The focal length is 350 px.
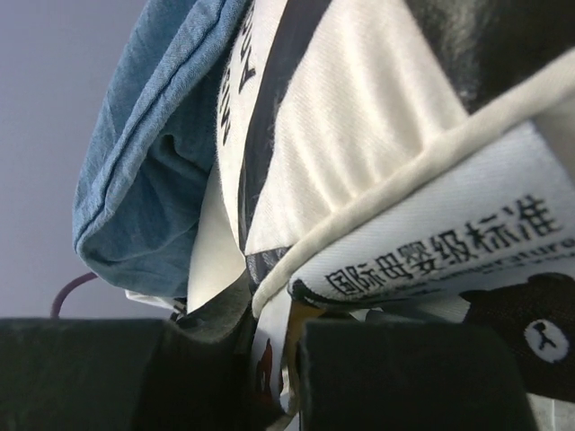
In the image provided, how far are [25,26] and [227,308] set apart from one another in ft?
2.29

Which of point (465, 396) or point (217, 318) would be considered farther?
point (217, 318)

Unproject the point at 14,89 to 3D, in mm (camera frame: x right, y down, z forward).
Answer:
(-444, -198, 554)

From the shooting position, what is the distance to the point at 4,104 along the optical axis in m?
0.55

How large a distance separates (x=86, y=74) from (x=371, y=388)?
72.7cm

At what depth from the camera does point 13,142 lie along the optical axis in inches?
22.11

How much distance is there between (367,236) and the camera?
0.06 meters

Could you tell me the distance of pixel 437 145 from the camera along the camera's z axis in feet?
0.17

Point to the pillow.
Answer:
[359,117]

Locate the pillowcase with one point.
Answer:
(153,180)

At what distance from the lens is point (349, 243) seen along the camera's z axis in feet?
0.22

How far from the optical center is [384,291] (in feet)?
0.24

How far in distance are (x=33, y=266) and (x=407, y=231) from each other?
0.71 meters

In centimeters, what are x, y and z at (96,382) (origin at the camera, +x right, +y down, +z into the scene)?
(-1.7, 1.5, 3.0)

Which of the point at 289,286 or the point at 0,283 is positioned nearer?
the point at 289,286

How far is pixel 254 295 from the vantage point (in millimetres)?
89

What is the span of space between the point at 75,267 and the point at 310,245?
2.247 ft

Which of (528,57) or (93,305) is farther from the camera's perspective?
(93,305)

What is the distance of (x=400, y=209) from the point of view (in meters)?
0.06
